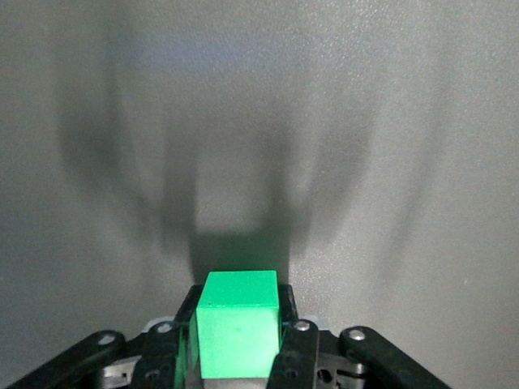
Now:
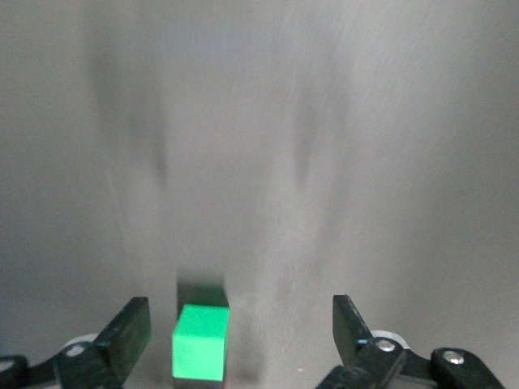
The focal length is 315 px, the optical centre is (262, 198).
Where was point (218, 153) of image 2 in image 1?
[302, 31]
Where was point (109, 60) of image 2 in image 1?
out of view
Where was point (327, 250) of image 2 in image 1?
[452, 202]
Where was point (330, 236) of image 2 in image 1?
[461, 179]
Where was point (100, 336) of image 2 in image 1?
on the gripper
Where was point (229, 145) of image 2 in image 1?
[323, 16]
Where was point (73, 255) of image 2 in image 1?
[63, 199]
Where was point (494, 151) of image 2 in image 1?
out of view
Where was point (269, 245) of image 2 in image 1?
[365, 192]
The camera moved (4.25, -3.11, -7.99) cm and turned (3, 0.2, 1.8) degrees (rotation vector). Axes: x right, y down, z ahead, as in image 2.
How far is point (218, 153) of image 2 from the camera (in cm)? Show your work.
In image 1: (302, 31)
Lens distortion: small
Without the rotation = (302, 31) rotated by (-3, -0.2, -1.8) degrees = (295, 51)
Disparity in y = 51 - 153 = -102 px
Pixels from centre = 51 - 198 = -147 px
Depth = (focal length * move down - pixels from centre * move ahead) / disparity = (315 * (-3.11) - (-147) * (-7.99)) / (-102) = (-979.65 - 1174.53) / (-102) = -2154.18 / (-102) = 21.1 cm
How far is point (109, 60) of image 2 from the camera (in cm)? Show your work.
In image 1: out of view, so can't triangulate
Estimated depth ~ 19.2 cm
